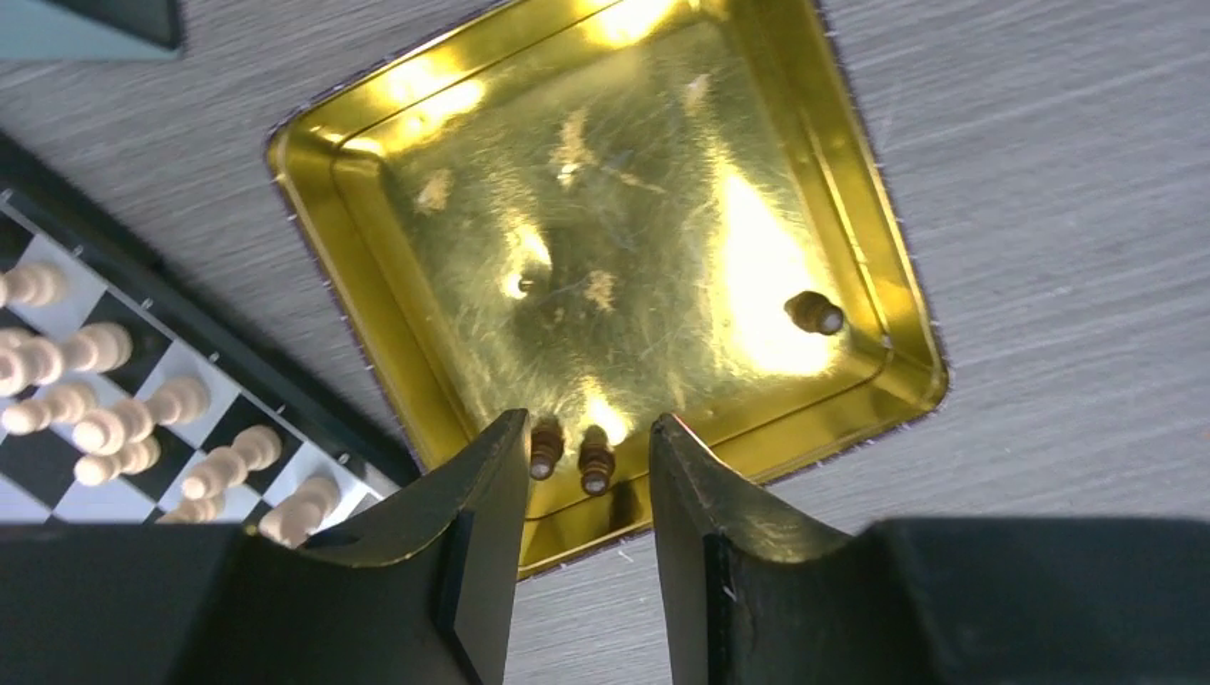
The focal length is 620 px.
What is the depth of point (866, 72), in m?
0.226
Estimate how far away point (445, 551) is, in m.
0.071
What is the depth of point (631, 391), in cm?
24.9
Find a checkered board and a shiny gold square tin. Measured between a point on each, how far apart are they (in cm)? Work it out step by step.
Checkered board: at (43, 498), depth ~ 25.0 cm
Shiny gold square tin: at (581, 189), depth ~ 23.4 cm
Offset in the image plane ~ 25.2 cm
Depth offset = 25.0 - 23.4 = 1.6 cm
Straight-line distance = sqrt(offset in the image plane**2 + depth offset**2) = sqrt(25.2**2 + 1.6**2) = 25.3 cm
